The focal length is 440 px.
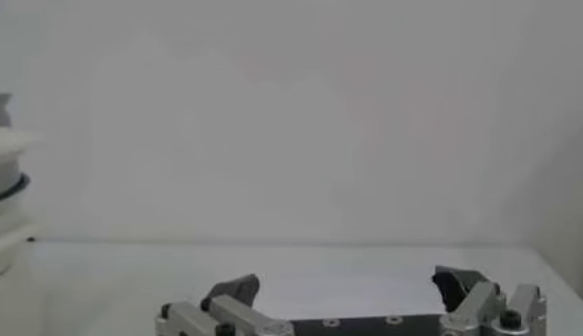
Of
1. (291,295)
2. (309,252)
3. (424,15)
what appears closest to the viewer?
(291,295)

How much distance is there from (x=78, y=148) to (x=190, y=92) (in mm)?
189

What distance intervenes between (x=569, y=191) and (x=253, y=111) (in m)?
0.44

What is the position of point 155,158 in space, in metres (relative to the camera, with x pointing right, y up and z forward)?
(-0.191, 0.013, 0.633)

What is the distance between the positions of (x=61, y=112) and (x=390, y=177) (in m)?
0.47

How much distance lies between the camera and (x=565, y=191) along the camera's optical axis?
1.839ft

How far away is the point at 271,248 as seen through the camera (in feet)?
2.04

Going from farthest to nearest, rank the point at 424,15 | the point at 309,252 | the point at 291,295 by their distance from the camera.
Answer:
the point at 309,252
the point at 424,15
the point at 291,295

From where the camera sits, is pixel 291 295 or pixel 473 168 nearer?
pixel 291 295

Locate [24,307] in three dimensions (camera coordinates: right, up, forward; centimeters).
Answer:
(-22.1, -11.6, 37.2)

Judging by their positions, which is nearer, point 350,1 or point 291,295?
point 291,295

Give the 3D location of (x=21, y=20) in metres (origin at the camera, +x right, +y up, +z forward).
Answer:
(-0.363, 0.198, 0.615)

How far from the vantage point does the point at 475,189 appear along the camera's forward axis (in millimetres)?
577

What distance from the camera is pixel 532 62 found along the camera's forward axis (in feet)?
1.74

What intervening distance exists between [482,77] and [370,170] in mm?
189

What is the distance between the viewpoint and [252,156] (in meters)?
0.61

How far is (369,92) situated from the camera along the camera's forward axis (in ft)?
1.86

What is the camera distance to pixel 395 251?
1.926 feet

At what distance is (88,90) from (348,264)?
42.9 centimetres

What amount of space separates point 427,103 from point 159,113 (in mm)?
364

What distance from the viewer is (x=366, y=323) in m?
0.16

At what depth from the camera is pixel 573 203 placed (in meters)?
0.56

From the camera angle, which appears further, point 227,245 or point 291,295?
point 227,245
